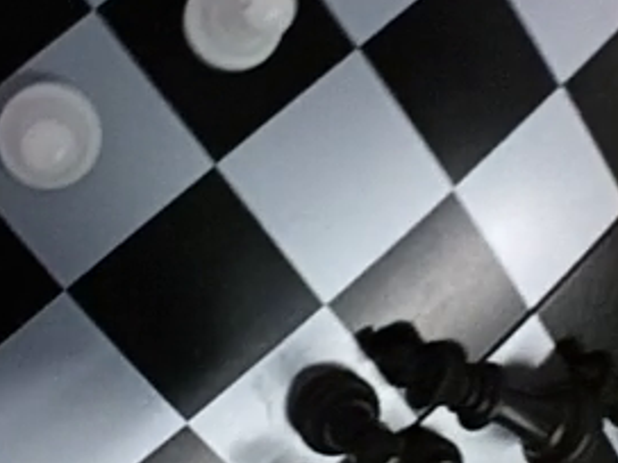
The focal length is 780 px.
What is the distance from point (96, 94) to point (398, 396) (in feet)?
0.253

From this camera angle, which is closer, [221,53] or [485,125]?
[221,53]

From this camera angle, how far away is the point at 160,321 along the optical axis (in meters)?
0.125

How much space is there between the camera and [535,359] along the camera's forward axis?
153 mm

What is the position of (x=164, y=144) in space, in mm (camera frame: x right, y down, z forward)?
(-23, -14, 120)

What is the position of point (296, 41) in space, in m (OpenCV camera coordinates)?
(-0.002, -0.031, 0.125)

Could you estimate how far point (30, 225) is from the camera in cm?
11.5

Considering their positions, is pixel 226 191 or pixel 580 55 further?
pixel 580 55

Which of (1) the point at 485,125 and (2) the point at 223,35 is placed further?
(1) the point at 485,125

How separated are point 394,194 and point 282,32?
0.113 ft

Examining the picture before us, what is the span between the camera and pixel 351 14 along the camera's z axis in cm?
12.7

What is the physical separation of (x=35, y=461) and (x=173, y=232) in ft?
0.151

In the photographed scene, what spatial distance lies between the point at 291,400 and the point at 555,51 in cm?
8.3

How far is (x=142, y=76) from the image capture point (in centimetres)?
11.7

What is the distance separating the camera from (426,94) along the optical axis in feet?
0.442

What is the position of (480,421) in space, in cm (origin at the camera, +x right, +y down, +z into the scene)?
(3.1, 3.4, 13.5)

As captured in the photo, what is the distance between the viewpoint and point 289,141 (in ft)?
0.418

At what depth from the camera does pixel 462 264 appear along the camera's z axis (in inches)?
5.63

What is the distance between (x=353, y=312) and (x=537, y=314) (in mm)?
41

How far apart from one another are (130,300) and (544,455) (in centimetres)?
8.3

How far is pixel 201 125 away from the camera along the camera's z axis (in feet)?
0.400
